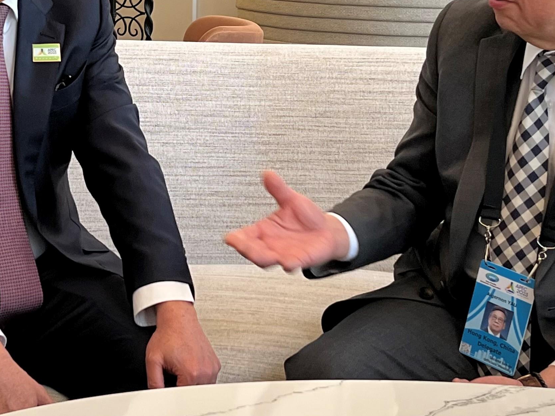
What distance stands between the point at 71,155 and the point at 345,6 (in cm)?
196

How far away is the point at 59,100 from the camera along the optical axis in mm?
1904

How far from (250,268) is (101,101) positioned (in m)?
0.68

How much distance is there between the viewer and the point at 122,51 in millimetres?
2465

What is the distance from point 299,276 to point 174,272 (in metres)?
0.68

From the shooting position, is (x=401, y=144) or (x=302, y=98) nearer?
(x=401, y=144)

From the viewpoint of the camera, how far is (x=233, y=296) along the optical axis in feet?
7.37

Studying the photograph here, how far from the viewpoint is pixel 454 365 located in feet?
6.08

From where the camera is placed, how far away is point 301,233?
67.6 inches

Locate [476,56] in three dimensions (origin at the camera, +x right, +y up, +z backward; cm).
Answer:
(34, 26, -186)

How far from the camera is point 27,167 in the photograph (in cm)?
185

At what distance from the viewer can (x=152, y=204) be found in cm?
187

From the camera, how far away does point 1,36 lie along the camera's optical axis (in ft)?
5.95

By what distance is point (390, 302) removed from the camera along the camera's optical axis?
1940mm

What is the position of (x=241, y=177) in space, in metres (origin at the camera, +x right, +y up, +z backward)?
(-0.08, 0.07, -2.48)

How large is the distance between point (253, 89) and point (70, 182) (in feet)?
1.50

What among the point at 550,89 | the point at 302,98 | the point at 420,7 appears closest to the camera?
the point at 550,89

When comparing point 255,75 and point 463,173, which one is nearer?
point 463,173

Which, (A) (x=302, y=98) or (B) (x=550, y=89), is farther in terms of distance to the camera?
(A) (x=302, y=98)

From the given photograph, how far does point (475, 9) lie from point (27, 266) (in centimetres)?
90

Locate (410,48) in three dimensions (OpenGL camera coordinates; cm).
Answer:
(32, 38, -257)

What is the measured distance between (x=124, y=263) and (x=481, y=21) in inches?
29.3

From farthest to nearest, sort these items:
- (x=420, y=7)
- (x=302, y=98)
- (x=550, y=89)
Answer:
1. (x=420, y=7)
2. (x=302, y=98)
3. (x=550, y=89)
